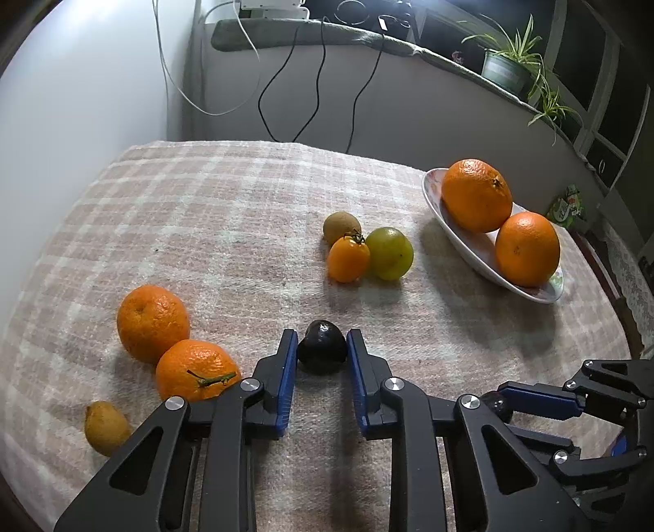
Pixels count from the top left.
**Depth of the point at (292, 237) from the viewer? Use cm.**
about 17.9 cm

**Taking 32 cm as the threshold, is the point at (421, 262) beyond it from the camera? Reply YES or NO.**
NO

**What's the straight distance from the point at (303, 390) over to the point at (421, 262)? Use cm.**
about 13.0 cm

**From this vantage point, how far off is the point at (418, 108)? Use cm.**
about 45.8 cm

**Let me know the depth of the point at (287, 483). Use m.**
about 0.081 m

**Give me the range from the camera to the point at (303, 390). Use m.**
about 0.112 m

